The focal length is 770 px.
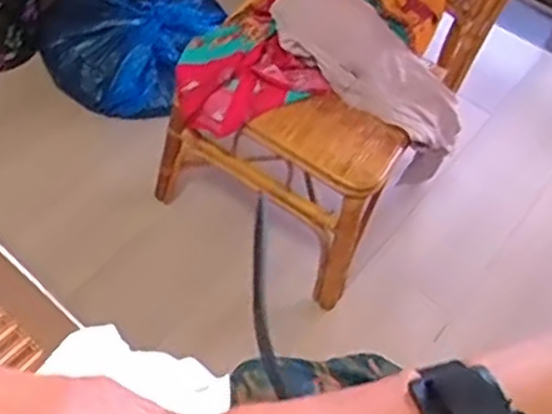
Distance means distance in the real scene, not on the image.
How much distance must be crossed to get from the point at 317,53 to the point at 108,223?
0.596 metres

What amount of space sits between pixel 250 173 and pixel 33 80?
1.751ft

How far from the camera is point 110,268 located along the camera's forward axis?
150.9cm

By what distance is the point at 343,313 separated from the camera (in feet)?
4.524

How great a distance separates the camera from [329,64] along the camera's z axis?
3.598ft

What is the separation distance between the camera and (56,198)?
148.0 cm

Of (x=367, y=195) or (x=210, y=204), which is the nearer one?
(x=367, y=195)

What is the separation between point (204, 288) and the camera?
1.493 meters

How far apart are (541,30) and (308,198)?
0.984 m

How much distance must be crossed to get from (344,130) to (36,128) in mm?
666

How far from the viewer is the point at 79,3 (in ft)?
4.843

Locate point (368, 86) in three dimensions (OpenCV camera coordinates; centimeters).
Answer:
(13.2, -17.3, 111.2)

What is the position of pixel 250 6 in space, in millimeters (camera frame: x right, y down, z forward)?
(-40, -320, 1216)

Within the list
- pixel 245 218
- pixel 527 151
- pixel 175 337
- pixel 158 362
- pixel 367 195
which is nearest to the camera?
pixel 158 362

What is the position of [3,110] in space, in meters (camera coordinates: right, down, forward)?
(-0.527, -0.185, 1.443)

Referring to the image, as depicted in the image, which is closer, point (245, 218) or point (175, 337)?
point (245, 218)

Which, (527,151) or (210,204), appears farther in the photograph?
(527,151)

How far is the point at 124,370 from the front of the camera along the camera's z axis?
0.642 m

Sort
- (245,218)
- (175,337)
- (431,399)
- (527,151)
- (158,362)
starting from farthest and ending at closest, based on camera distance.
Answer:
(527,151) > (175,337) > (245,218) > (158,362) > (431,399)

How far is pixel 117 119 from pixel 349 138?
1.716 feet

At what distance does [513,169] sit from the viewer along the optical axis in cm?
192.3

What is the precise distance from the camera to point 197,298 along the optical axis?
1.506 m

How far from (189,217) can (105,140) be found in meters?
0.214
